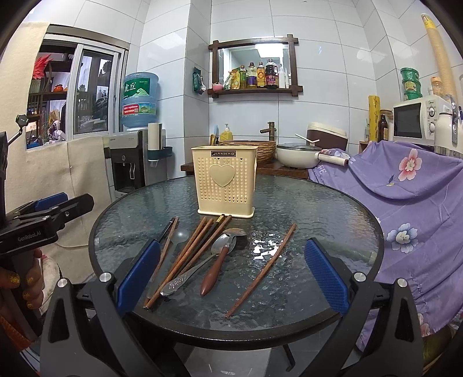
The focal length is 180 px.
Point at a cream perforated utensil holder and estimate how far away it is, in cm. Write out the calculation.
Location: (224, 169)
Edges: (195, 179), (254, 182)
Size in the image = sqrt((254 - 195)^2 + (182 - 179)^2) = 59 px
Real size: about 13.4 cm
Distance = focal length * real size / size in the image = 180 * 13.4 / 59 = 40.9 cm
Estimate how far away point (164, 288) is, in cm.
18.7
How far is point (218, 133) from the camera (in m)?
1.490
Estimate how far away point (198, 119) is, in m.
1.316
